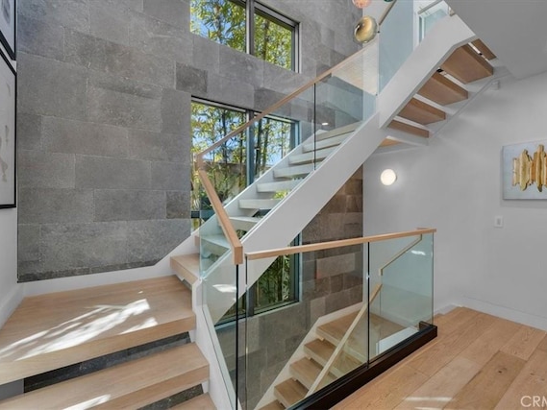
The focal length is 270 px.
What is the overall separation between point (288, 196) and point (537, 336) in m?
3.00

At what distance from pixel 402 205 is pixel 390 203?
21cm

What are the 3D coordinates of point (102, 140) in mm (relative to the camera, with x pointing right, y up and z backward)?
(-1725, 653, -2810)

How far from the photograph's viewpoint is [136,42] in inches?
117

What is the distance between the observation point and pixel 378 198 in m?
4.65

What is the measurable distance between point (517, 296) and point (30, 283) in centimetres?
512

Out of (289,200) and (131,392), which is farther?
(289,200)

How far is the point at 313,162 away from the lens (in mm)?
2930

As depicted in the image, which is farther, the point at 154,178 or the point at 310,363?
the point at 154,178

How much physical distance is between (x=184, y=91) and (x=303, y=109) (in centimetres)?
142

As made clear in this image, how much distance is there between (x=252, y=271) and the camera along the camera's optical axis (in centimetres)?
183

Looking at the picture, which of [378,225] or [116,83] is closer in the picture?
[116,83]

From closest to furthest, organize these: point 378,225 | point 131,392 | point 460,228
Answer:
point 131,392
point 460,228
point 378,225

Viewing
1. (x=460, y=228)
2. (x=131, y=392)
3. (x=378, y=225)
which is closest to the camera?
(x=131, y=392)

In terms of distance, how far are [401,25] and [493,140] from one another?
5.94ft

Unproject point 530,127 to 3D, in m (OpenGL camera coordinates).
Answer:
(2.92, 0.89, -2.96)

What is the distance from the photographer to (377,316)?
2.47 meters

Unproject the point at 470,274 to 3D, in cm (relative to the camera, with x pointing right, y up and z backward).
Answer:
(262, -92, -349)

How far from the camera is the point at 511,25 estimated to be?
201cm

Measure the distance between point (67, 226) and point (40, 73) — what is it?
142 cm

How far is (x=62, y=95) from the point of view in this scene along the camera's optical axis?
8.66 ft

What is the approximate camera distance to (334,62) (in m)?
4.63

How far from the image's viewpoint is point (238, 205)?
111 inches
